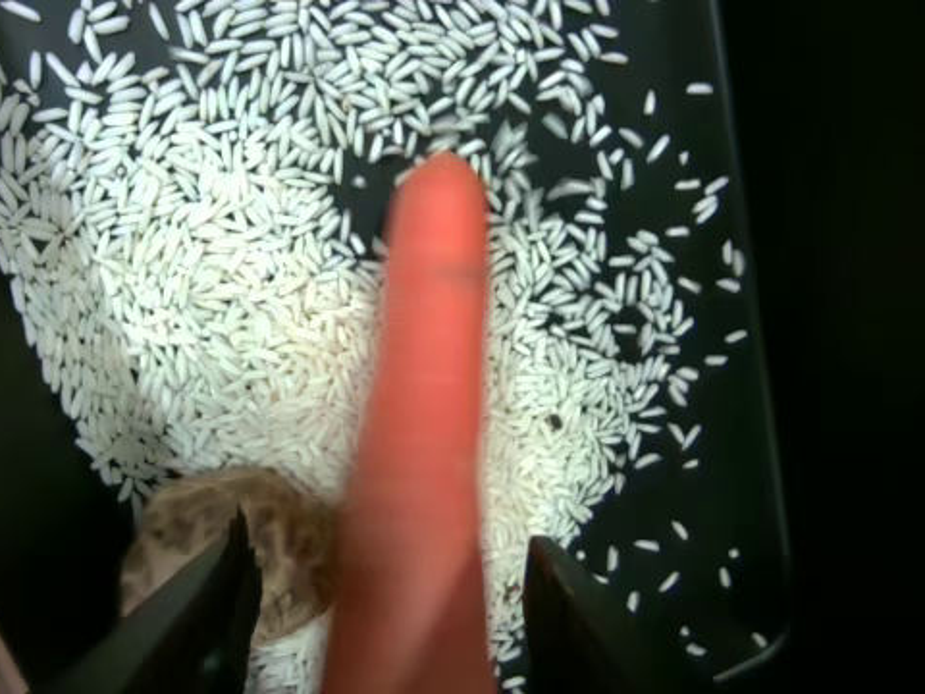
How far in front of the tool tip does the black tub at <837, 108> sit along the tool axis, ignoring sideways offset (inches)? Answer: Approx. 2.7 inches
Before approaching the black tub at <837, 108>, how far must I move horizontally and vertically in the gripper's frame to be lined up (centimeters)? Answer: 9.5 centimeters to the right, then 6.0 centimeters up
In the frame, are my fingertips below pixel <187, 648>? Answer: No
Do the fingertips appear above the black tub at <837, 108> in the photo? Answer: No
